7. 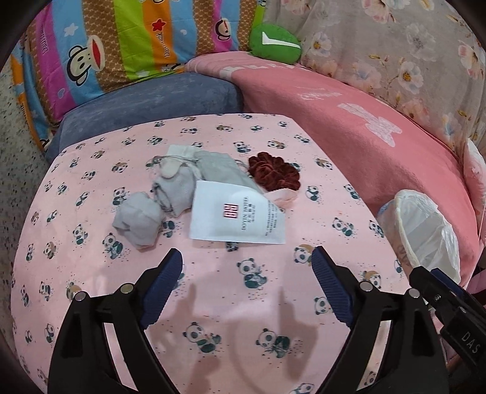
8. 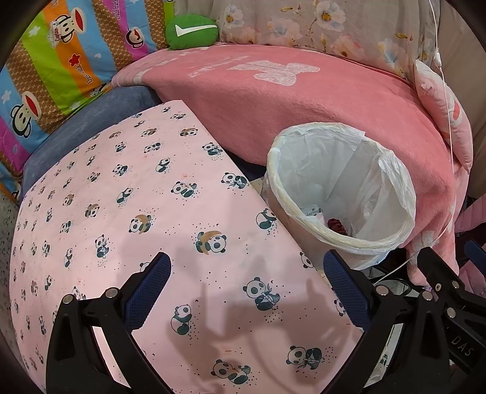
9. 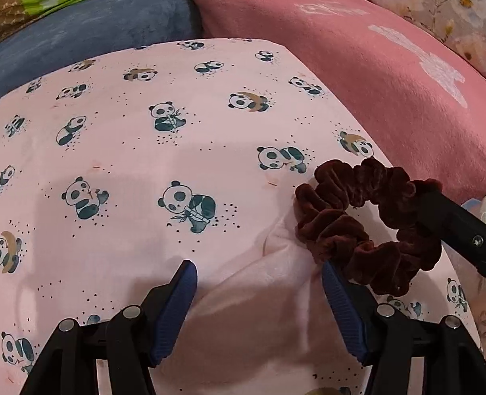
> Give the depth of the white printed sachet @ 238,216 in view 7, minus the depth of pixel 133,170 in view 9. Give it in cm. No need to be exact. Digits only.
5
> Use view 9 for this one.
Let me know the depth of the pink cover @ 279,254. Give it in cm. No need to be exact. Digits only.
13
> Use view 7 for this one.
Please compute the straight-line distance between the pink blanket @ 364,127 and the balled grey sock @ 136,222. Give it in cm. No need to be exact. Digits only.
53
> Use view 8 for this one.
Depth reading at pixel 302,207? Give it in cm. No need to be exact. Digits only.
40
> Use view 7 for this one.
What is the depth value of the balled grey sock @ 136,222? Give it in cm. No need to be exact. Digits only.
17
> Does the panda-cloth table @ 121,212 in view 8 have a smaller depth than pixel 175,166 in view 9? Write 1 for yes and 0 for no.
0
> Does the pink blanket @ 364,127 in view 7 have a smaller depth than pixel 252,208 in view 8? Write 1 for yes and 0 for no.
0
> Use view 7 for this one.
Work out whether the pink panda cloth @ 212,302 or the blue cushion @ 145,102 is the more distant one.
blue cushion
